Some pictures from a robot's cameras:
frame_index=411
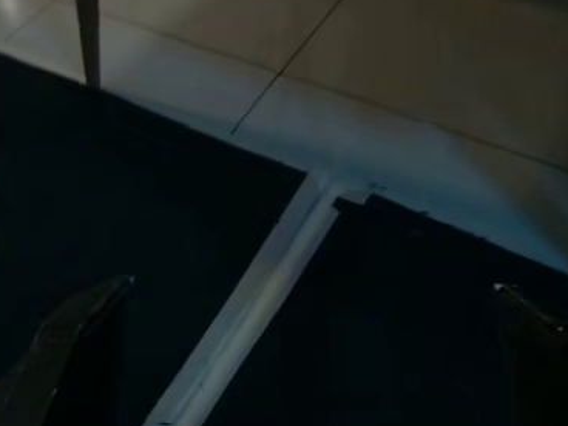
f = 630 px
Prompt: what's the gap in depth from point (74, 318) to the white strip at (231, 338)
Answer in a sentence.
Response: The white strip at (231, 338) is farther by 38 cm.

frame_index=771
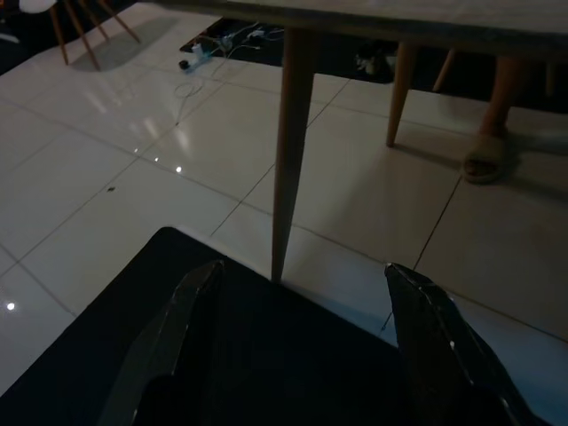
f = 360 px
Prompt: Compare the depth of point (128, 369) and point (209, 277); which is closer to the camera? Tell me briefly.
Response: Closer: point (128, 369)

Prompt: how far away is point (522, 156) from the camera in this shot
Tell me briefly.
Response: 81 cm from the camera.

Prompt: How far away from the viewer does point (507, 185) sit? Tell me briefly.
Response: 78 cm.

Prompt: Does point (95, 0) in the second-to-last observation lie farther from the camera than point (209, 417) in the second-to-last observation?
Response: yes

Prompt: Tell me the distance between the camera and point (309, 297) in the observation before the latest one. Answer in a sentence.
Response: Point (309, 297) in the observation before the latest one sits about 48 cm away.

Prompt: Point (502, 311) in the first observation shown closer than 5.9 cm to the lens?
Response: no

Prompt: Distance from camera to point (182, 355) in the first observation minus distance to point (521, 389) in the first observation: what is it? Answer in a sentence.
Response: The gap is 35 cm.

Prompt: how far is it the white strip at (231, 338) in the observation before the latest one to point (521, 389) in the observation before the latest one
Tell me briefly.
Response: Straight line: 37 cm.

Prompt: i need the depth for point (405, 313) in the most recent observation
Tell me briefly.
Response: 9 cm or so.

